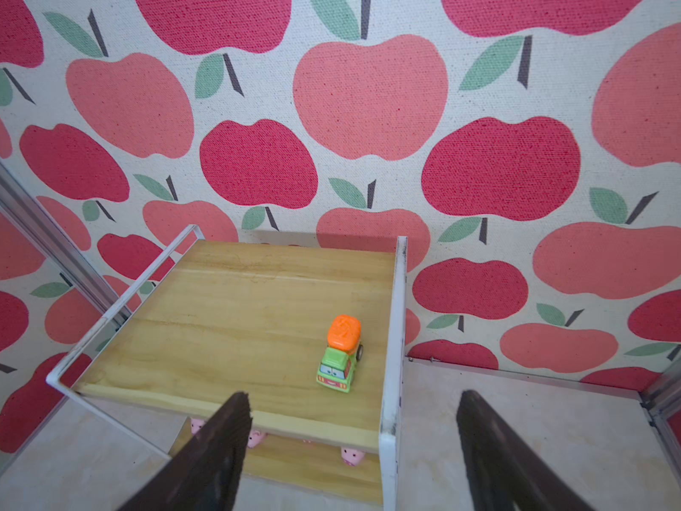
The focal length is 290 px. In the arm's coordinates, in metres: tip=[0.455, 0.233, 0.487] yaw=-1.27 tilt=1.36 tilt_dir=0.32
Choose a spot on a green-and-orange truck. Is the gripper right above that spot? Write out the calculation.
Green-and-orange truck: at (341, 353)
Going straight down, the gripper lands at: (370, 510)
Gap right in the image ≈ -0.017 m
Gap up in the image ≈ 0.085 m
Image right, in the arm's axes = (cos(yaw), sin(yaw)) = (cos(-1.27), sin(-1.27)) = (0.296, -0.955)
Image up, in the arm's axes = (-sin(yaw), cos(yaw)) = (0.955, 0.296)
Move = gap right × image right + gap up × image up = -0.017 × (0.296, -0.955) + 0.085 × (0.955, 0.296) = (0.076, 0.041) m
New position = tip + move = (0.455, 0.233) + (0.076, 0.041) = (0.531, 0.274) m
Length of the move = √(0.076² + 0.041²) = 0.086 m
Lined up (within 0.02 m)? 0.086 ≥ 0.02, so no
